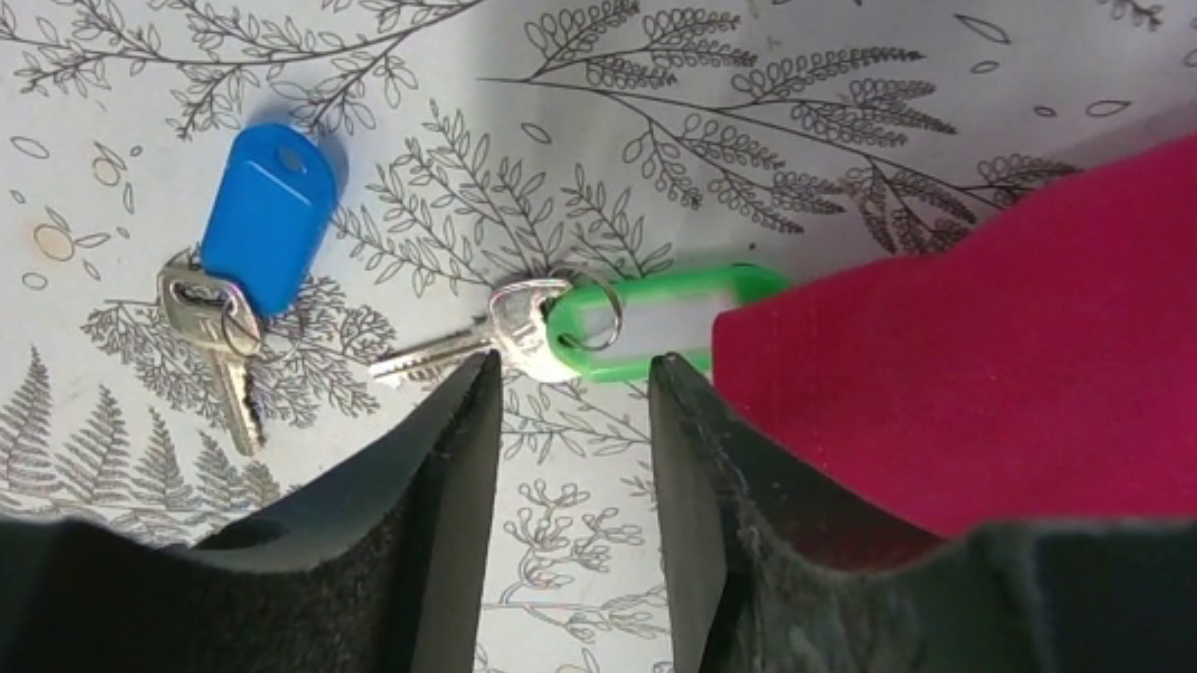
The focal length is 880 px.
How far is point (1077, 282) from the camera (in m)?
0.130
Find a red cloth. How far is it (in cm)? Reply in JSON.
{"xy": [1081, 361], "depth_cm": 13.2}
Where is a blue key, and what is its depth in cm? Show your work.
Location: (276, 197)
Edge pixels: (216, 198), (320, 239)
Span in the image = √((320 - 216)² + (239 - 198)²) = 112 px
Physical span ≈ 2.2 cm
Distance from the camera = focal length × physical span / span in the image = 880 × 2.2 / 112 = 17.3 cm
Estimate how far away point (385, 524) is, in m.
0.076
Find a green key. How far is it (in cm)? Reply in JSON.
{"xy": [670, 309], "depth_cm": 16.9}
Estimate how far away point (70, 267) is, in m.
0.191
